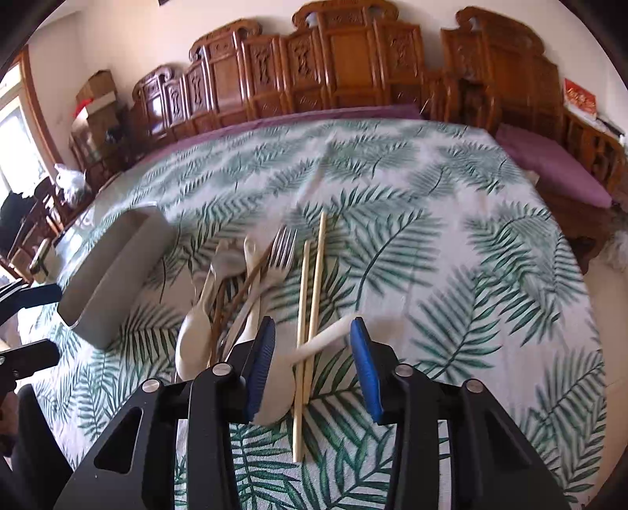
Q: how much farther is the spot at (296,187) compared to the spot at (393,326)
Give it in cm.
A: The spot at (296,187) sits 15.2cm further back.
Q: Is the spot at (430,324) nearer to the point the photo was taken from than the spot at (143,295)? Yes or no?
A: Yes
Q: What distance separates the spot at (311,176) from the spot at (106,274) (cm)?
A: 30.2cm or so.
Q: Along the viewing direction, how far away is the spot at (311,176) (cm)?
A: Estimated at 33.6cm.
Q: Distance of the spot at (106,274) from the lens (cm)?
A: 19.9cm, roughly.
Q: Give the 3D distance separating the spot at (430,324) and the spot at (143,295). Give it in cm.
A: Estimated: 30.8cm.
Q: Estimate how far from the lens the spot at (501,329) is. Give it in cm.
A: I'd say 14.5cm.
